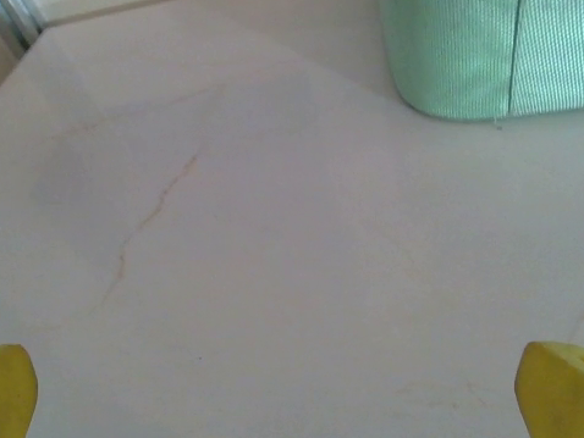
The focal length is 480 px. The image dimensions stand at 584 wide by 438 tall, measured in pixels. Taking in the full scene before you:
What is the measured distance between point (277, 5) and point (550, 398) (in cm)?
34.8

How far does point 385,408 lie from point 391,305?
0.122ft

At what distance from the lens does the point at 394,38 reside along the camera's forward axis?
23.0 centimetres

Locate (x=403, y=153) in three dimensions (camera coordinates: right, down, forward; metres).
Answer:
(0.053, -0.032, 0.231)

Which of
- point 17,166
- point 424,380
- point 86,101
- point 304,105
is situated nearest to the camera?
point 424,380

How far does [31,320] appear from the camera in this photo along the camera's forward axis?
21.3 cm

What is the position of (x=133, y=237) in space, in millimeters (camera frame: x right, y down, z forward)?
(-78, 9, 233)

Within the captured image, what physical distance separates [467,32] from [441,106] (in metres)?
0.040

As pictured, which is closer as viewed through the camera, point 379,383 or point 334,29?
point 379,383

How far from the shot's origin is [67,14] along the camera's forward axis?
47.5 cm

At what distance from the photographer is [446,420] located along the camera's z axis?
0.502ft

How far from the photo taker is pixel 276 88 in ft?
0.955

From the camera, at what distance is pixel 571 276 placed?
0.174 metres

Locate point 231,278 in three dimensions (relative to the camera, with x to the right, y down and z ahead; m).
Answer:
(-0.026, 0.025, 0.205)

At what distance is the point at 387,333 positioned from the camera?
0.574 ft

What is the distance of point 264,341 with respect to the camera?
0.183m

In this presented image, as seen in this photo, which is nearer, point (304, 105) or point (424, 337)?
point (424, 337)

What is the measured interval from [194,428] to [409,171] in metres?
0.140

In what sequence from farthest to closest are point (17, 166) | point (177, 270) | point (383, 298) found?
point (17, 166) → point (177, 270) → point (383, 298)

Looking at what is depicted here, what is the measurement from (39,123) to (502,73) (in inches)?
11.71

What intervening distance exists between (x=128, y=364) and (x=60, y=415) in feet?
0.099

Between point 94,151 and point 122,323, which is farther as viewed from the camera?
point 94,151

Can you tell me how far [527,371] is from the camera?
3.73 inches
